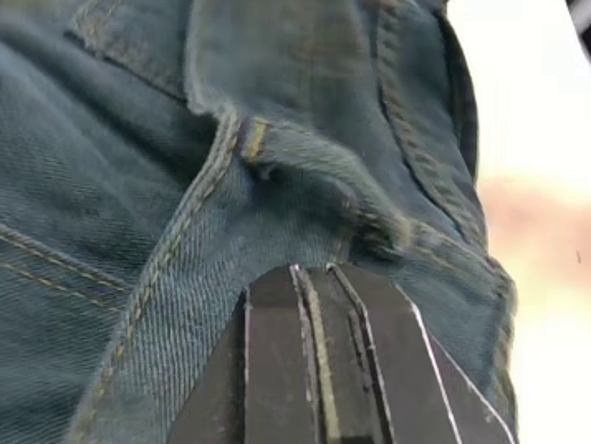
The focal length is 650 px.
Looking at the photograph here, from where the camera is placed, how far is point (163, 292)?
0.11 metres

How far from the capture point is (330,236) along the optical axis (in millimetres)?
148

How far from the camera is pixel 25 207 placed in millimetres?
111

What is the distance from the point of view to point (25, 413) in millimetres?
97

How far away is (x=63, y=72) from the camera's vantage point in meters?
0.13

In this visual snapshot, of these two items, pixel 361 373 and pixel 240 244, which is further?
pixel 240 244

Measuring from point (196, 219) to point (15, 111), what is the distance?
1.46 inches

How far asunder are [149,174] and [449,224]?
3.27 inches

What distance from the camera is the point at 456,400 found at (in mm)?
65

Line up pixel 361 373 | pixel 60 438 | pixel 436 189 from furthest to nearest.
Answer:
pixel 436 189, pixel 60 438, pixel 361 373

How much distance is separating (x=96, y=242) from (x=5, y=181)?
1.8cm

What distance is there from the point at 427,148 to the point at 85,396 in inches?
5.20

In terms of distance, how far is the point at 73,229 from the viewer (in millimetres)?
114

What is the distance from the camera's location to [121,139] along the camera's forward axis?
0.425 ft

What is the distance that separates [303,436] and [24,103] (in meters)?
0.08

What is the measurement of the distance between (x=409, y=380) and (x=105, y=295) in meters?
0.06

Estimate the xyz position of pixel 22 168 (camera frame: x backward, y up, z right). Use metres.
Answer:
(-0.111, 0.009, -0.047)

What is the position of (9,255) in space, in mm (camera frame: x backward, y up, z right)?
(-108, -6, -48)

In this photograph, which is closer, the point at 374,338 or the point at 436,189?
the point at 374,338

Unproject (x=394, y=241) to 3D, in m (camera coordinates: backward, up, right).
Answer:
(-0.162, -0.005, 0.024)

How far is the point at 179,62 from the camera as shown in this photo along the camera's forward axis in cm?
15.1

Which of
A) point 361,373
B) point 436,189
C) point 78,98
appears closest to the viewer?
point 361,373

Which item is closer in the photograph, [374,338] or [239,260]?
[374,338]
